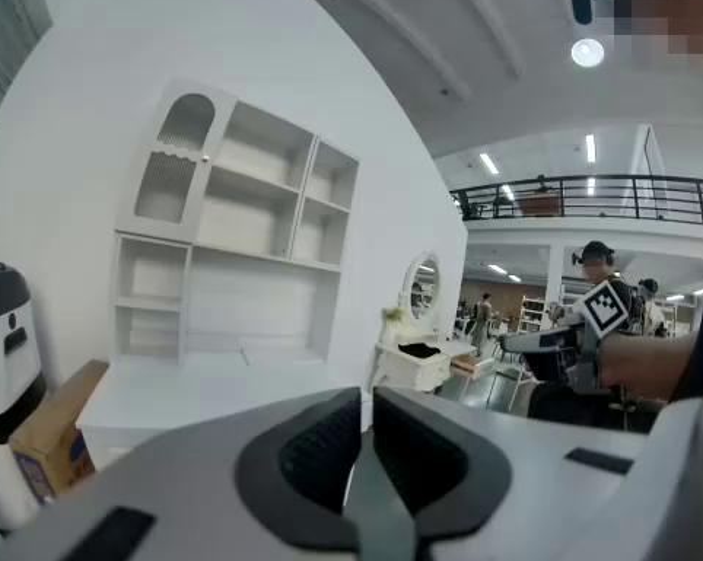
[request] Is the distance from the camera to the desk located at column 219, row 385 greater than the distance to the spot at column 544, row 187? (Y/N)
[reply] N
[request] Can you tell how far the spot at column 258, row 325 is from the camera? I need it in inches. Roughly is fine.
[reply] 45
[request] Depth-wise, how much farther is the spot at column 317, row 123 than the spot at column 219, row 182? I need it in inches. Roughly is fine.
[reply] 10
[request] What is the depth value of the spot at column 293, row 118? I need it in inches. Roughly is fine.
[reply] 43
